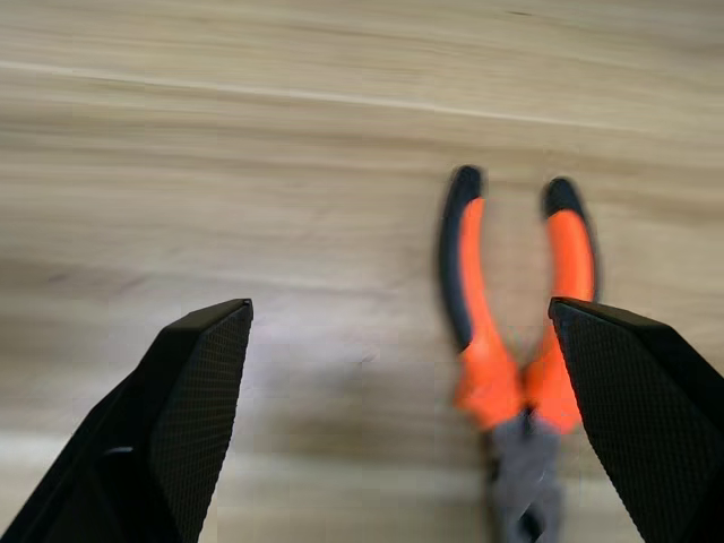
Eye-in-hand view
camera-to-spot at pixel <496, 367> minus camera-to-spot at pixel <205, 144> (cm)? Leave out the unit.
-2.9
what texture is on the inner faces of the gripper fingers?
fine grid-like texture
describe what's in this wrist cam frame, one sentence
A pair of pliers with orange and black handles lies on a light wood-grain surface, with two black gripper fingers reaching in from the left and right edges.
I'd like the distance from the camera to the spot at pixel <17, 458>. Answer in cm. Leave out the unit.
14.7
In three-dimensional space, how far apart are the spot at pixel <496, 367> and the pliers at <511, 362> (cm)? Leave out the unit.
0.8
